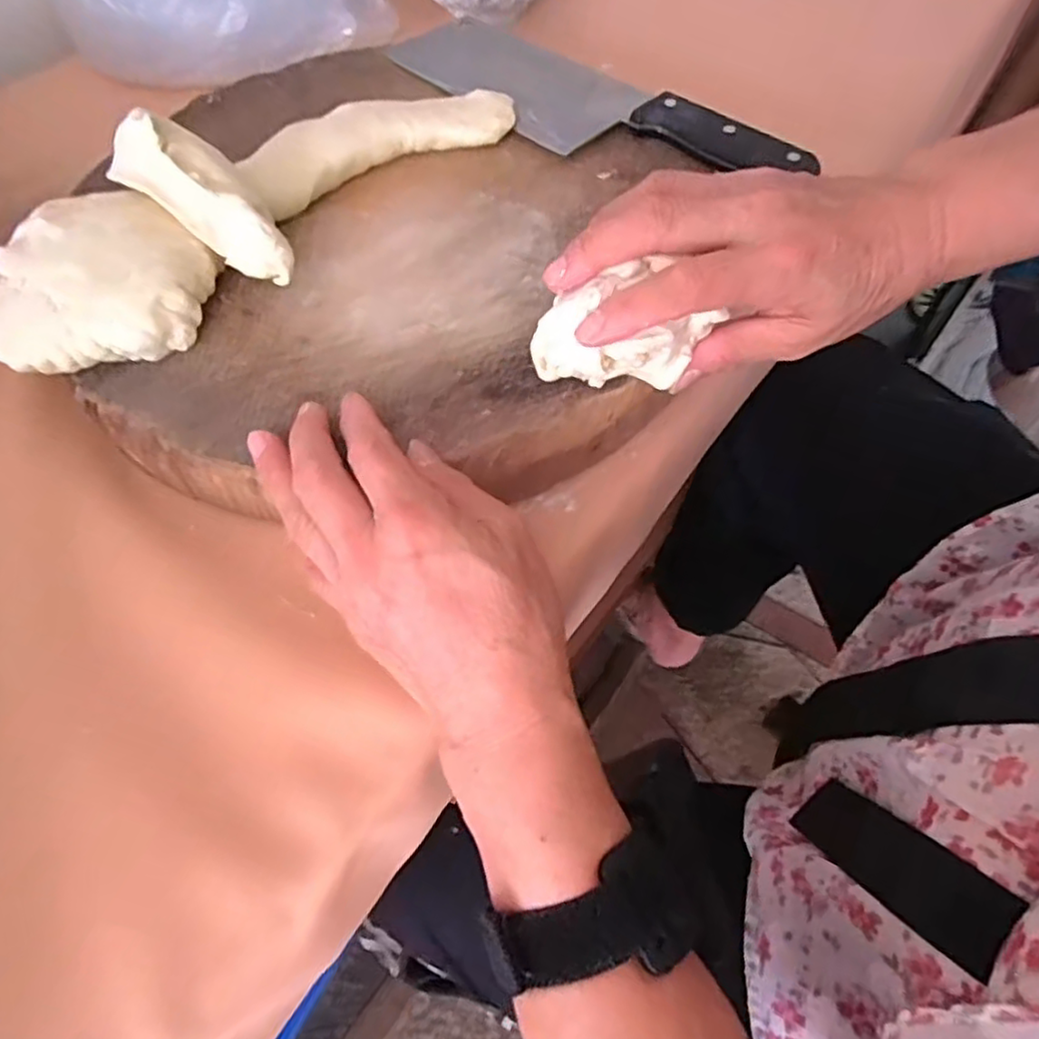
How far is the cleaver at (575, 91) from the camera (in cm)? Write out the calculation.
Endpoints: (434, 30), (818, 173)
Actual span ~ 24.4 cm
Span in the image = sqrt((818 - 434)**2 + (173 - 30)**2) = 410 px
Focal length ~ 660 px
Depth = focal length * actual span / span in the image = 660 * 24.4 / 410 = 39.3 cm
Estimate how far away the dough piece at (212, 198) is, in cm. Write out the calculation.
Endpoints: (116, 129), (293, 260)
Actual span ~ 10.4 cm
Span in the image = sqrt((293 - 116)**2 + (260 - 129)**2) = 220 px
Depth = focal length * actual span / span in the image = 660 * 10.4 / 220 = 31.2 cm
